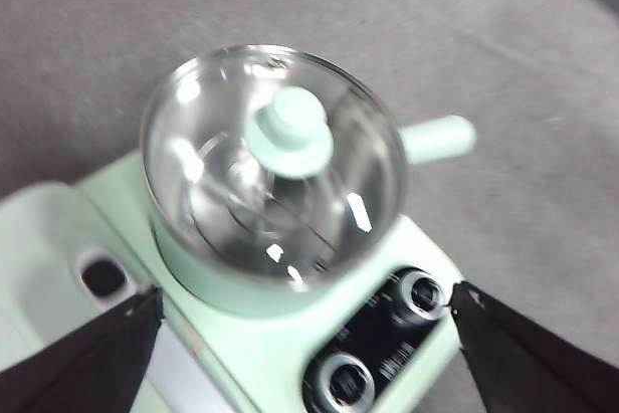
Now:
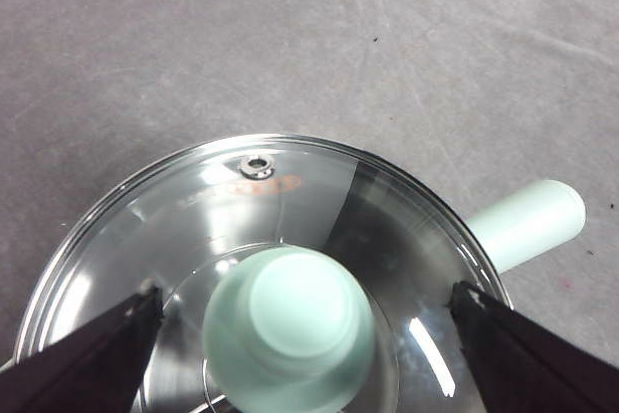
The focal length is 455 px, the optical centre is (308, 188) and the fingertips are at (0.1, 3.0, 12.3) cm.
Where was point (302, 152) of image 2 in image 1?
[302, 63]
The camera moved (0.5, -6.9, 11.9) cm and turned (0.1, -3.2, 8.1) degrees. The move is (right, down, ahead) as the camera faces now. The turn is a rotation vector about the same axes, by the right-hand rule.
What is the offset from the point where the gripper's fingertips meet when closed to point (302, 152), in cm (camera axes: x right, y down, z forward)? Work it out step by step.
In image 1: (302, 63)
Lens distortion: small
Without the rotation = (302, 63) rotated by (-0.1, 3.2, -8.1) degrees = (310, 64)
Shift in y = 64 - 152 = -88 px
Pixels from centre = 64 - 188 = -124 px
Depth = (focal length * move down - pixels from centre * move ahead) / shift = (455 * (-6.9) - (-124) * 11.9) / (-88) = (-3139.5 - (-1475.6)) / (-88) = -1663.9 / (-88) = 18.9 cm
Right of the camera = (x - centre x) * depth / focal length = (302 - 308) * 18.9 / 455 = -0.2 cm
Down from the camera = (y - centre y) * depth / focal length = (152 - 188) * 18.9 / 455 = -1.5 cm
From the fingertips = (right, down, depth) - fingertips = (-0.2, -1.5, 18.9) - (0.1, 3.0, 12.3) = (-0.3, -4.5, 6.6) cm
Would closing now pinch that exact spot? no
